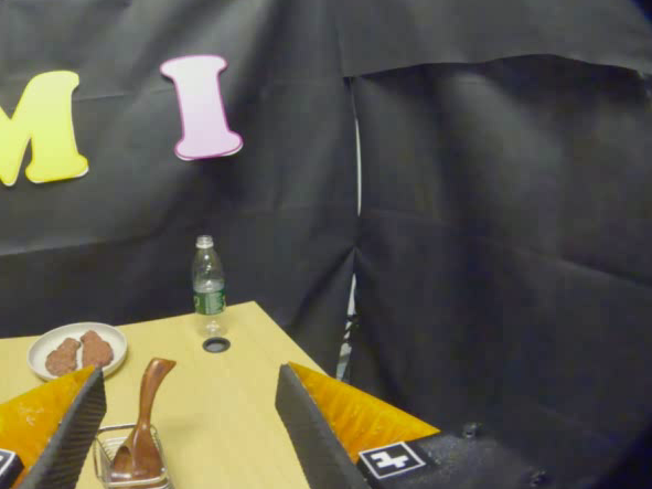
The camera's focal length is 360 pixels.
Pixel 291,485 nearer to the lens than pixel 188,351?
Yep
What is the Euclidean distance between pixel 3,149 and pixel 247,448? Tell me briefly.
My estimate is 82.9 centimetres.
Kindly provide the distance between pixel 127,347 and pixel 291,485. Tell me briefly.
Roughly 43.3 centimetres in a straight line.
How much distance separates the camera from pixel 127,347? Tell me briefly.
Close to 56.8 centimetres.
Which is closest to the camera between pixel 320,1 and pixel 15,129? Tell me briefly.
Pixel 15,129 is in front.
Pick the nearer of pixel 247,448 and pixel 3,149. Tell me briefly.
Pixel 247,448, it seems.
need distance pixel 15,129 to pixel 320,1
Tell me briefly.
Looks like 96.6 centimetres.
